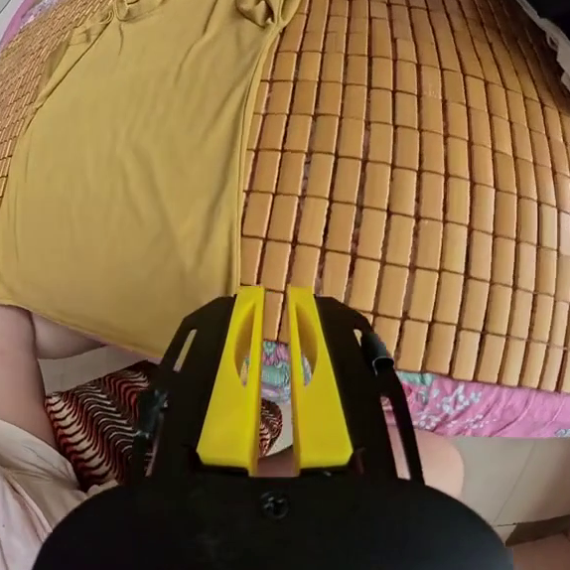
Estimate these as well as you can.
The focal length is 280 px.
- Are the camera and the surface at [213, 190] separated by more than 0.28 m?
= No.
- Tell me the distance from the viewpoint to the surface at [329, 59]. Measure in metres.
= 0.208
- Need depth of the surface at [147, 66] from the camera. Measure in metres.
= 0.252
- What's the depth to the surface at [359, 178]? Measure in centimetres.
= 20.3
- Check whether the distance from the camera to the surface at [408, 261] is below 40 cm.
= Yes.
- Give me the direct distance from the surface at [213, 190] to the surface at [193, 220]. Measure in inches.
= 1.2
